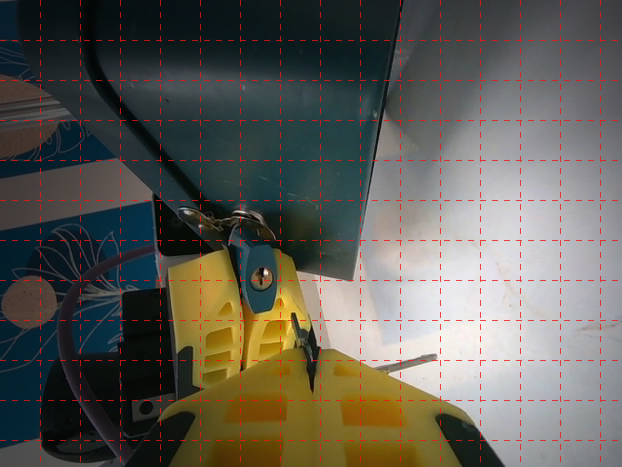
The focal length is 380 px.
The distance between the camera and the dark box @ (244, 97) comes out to 75 millimeters.
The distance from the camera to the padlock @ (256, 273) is 131 millimeters.
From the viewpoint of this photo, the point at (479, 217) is 176 millimeters away.
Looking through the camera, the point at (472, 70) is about 158 millimeters away.
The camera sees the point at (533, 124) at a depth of 133 millimeters.
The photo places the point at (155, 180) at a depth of 115 millimeters.
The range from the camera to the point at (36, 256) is 769 millimeters.
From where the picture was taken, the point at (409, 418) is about 63 millimeters away.
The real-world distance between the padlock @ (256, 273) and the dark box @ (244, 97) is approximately 69 millimeters.
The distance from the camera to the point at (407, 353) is 313 millimeters.
